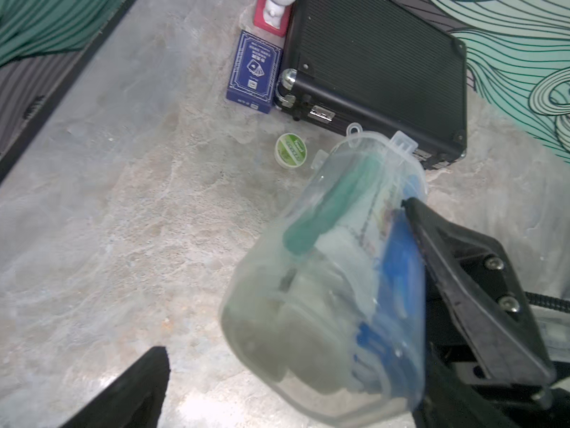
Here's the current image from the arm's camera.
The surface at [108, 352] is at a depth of 24 cm.
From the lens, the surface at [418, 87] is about 35 cm away.
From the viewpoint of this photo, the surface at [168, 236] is 28 cm away.
